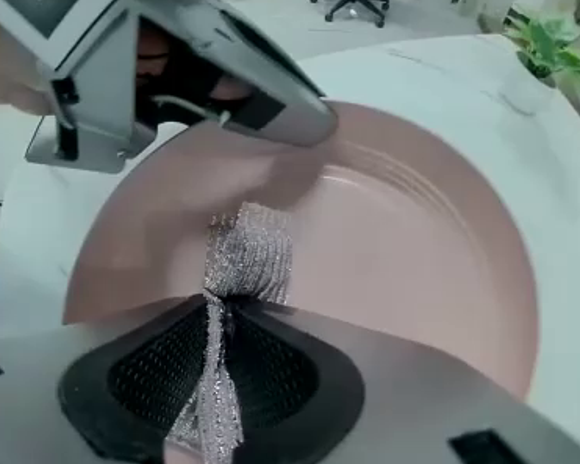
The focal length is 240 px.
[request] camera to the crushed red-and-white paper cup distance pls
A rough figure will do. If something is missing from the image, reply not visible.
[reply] not visible
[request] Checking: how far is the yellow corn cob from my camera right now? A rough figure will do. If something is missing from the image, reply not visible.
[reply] not visible
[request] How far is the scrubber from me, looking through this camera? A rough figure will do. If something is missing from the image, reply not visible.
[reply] About 11cm
